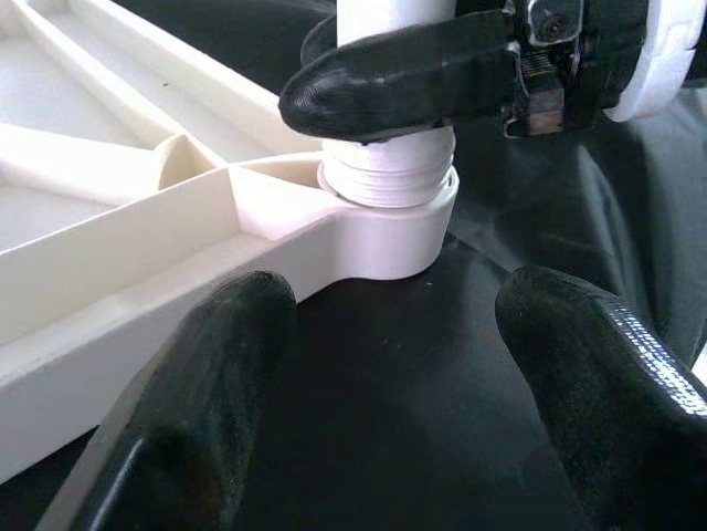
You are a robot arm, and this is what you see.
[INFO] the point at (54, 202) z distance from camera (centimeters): 17.3
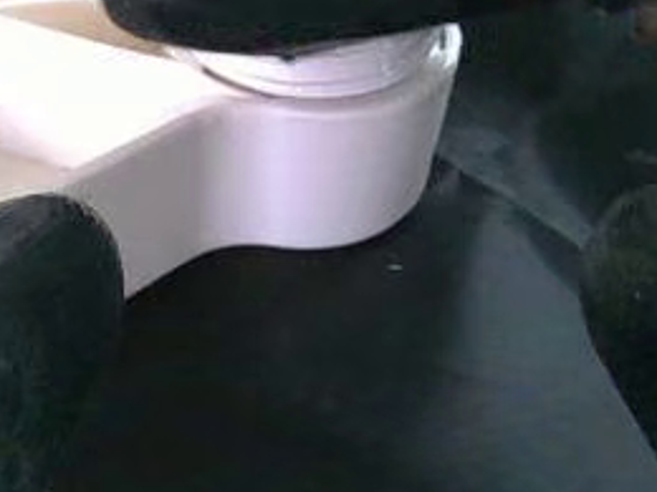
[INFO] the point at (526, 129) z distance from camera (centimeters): 21.7
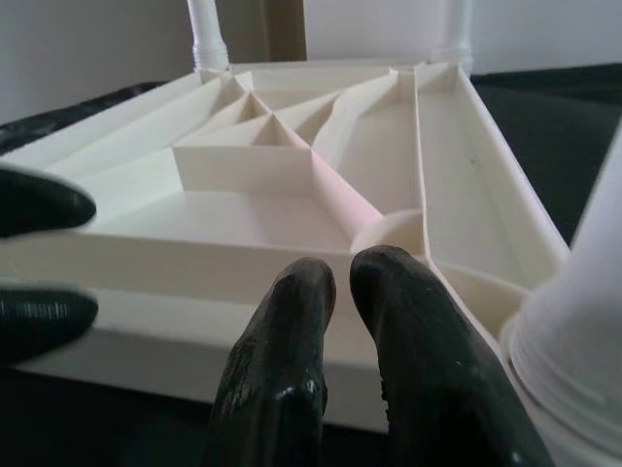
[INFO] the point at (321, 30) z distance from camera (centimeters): 48.4
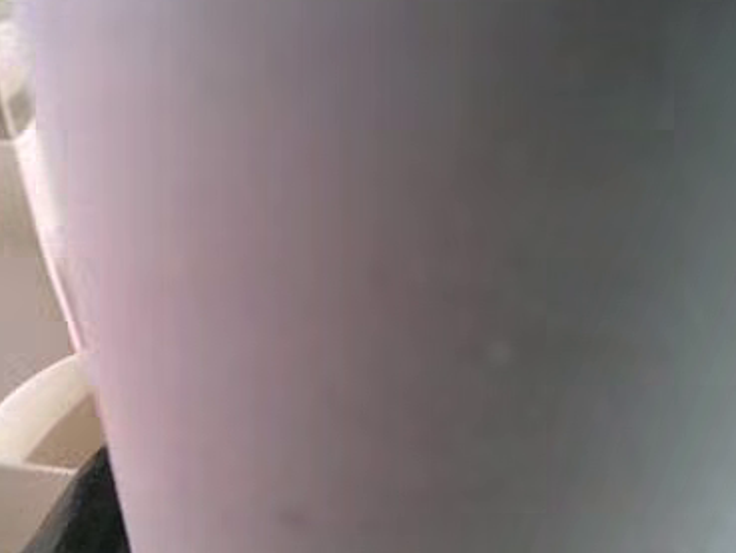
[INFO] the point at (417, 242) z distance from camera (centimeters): 4.3
